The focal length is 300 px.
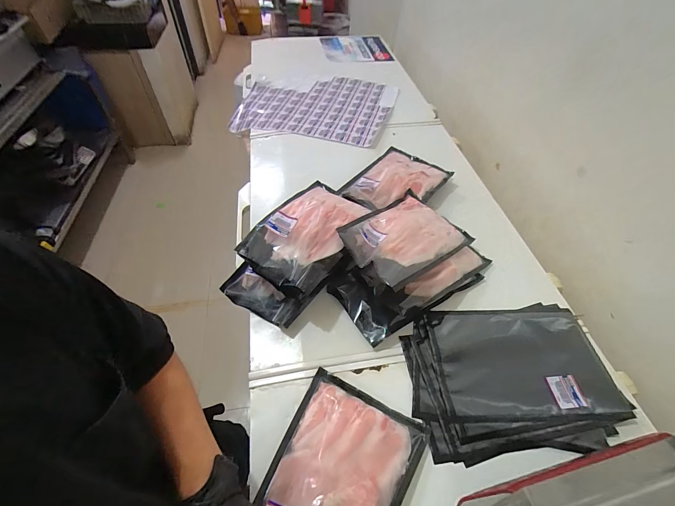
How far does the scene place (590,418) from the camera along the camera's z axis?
1.610 ft

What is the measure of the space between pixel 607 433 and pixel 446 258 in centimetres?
36.9

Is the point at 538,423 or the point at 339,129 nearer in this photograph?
the point at 538,423

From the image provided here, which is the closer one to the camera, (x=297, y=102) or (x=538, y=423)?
(x=538, y=423)

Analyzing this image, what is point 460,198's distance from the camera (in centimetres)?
81.3

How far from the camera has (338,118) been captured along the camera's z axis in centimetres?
104.8

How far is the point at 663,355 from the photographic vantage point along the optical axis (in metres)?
0.533

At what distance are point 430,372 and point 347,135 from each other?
2.454 feet

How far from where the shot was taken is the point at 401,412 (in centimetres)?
49.0

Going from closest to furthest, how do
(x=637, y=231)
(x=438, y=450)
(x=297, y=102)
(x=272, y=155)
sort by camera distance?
(x=438, y=450) → (x=637, y=231) → (x=272, y=155) → (x=297, y=102)

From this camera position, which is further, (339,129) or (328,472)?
(339,129)

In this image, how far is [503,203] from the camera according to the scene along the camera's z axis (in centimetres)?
89.0

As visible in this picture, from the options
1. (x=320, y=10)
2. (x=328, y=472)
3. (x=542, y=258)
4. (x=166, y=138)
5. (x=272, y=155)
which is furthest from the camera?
(x=166, y=138)

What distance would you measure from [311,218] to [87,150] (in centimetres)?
198.4

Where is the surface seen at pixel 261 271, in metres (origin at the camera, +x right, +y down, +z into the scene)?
(-0.141, 0.035, 0.558)

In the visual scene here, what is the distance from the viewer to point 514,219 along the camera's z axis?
85.9 centimetres

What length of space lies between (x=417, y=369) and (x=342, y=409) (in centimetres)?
15.3

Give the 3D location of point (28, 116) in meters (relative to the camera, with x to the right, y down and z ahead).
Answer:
(-1.705, -0.758, 1.647)

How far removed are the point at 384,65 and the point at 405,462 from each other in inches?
55.49

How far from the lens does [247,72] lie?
121.2 centimetres

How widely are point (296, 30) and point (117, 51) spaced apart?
1.181 metres

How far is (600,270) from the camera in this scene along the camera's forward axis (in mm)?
641

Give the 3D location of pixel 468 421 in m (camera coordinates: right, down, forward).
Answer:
(0.209, 0.269, 0.483)
